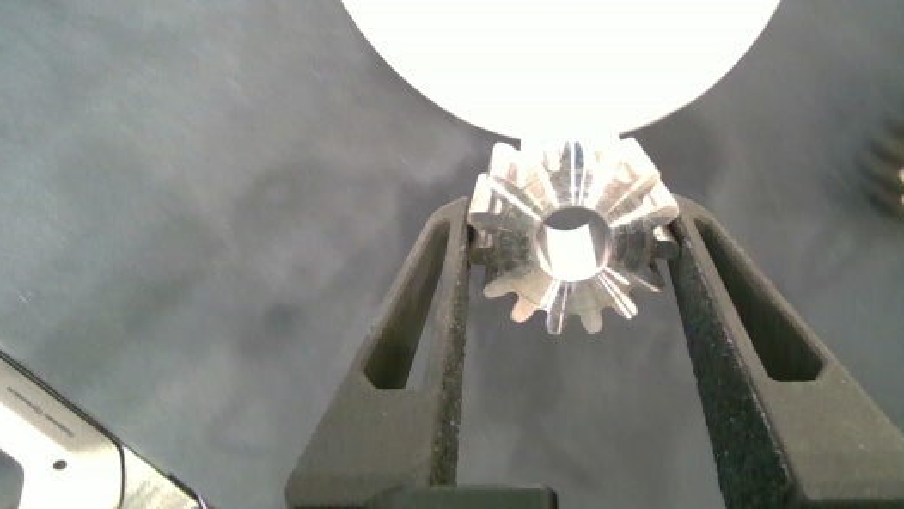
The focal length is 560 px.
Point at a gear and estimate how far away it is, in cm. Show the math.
Position in the image: (564, 238)
Edge pixels: (570, 142), (577, 314)
Size in pixels = sqrt((577 - 570)^2 + (314 - 142)^2) = 172 px
Actual size ≈ 3.5 cm
Depth = focal length * actual size / size in pixels = 560 * 3.5 / 172 = 11.4 cm
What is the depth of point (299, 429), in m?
0.240
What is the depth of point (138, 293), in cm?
22.0
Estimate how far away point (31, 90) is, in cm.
19.3
